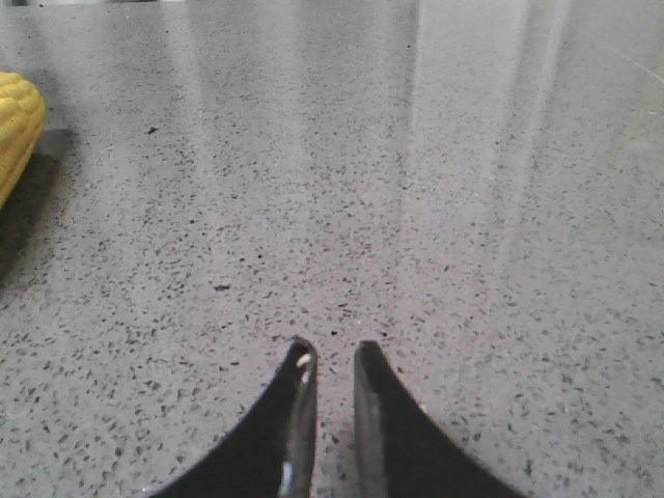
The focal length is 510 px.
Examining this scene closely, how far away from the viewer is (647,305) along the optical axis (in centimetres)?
18.6

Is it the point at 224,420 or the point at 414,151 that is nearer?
the point at 224,420

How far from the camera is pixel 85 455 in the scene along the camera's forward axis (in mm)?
140

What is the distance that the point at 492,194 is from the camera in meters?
0.25

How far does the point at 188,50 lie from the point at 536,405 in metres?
0.40

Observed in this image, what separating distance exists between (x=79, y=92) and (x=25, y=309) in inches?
8.78

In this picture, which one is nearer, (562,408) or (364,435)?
(364,435)

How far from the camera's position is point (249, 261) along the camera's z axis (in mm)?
206

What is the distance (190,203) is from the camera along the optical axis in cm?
24.1

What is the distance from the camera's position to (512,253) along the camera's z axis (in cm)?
21.0

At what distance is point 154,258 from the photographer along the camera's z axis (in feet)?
0.68

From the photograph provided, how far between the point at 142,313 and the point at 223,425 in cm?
5.8

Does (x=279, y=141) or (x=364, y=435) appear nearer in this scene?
(x=364, y=435)

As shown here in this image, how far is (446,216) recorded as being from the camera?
233 mm

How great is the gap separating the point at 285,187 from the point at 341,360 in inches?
4.43

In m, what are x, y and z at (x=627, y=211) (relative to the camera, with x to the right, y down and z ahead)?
(0.134, -0.012, 0.235)

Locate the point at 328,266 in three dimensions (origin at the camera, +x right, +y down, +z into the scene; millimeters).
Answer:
(-3, 11, 204)
